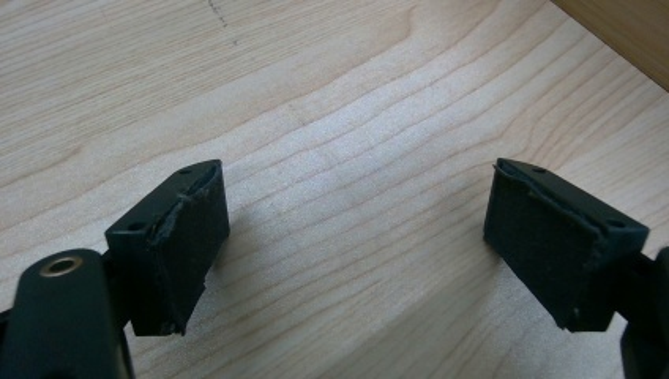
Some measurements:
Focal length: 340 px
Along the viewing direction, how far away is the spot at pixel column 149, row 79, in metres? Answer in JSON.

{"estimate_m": 0.125}

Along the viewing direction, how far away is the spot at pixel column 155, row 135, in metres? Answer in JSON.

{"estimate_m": 0.115}

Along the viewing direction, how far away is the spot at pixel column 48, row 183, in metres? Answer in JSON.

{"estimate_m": 0.107}

